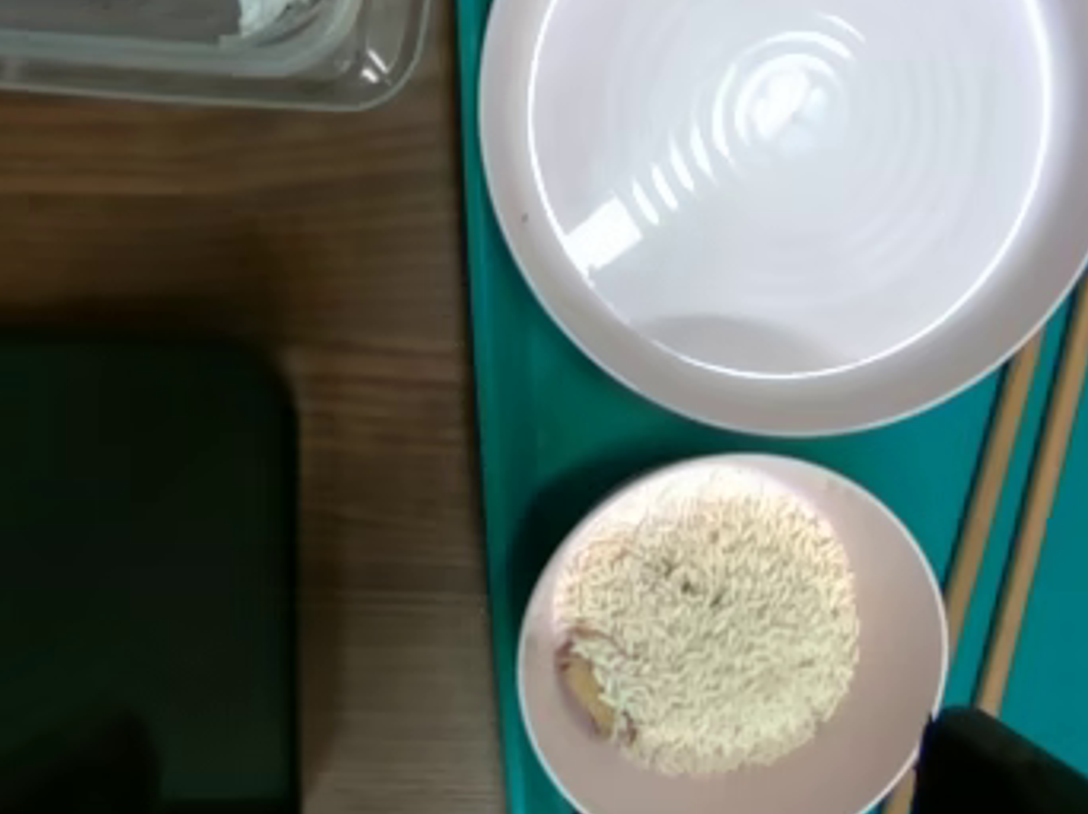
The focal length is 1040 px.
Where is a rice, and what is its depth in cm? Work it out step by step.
Location: (704, 612)
Edge pixels: (641, 490), (790, 753)
Span in the image = √((790 − 641)² + (753 − 490)²) = 302 px
True span ≈ 9.5 cm
Depth = focal length × true span ÷ span in the image = 1040 × 9.5 ÷ 302 = 32.7 cm
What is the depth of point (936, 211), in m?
0.308
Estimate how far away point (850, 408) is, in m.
0.305
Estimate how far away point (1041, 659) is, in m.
0.339
